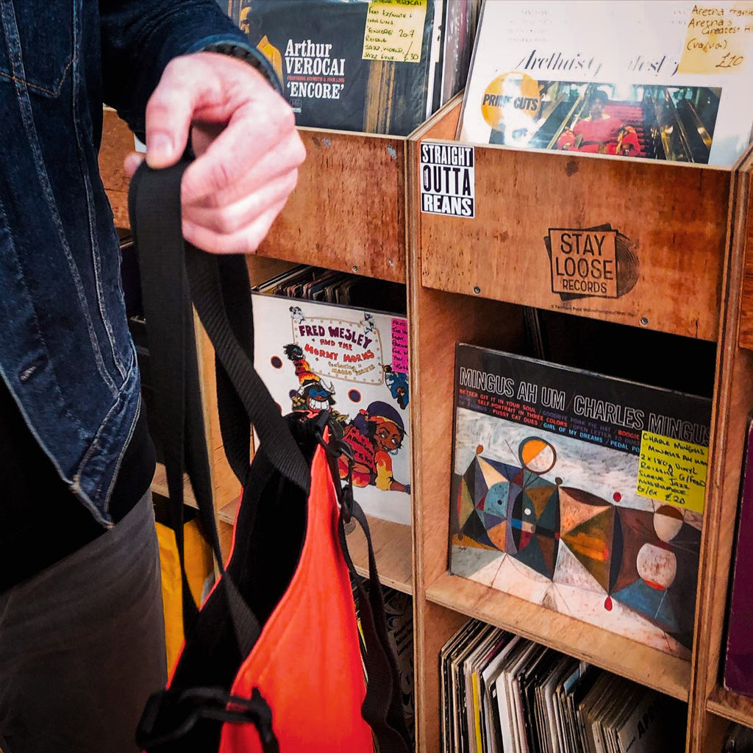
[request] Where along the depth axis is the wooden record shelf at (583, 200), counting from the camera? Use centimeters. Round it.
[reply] 137 cm
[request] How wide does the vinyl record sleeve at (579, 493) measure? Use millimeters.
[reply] 338 mm
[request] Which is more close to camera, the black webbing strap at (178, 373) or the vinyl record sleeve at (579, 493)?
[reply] the black webbing strap
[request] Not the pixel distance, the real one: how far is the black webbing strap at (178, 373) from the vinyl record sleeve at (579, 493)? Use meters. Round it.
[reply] 0.76 m
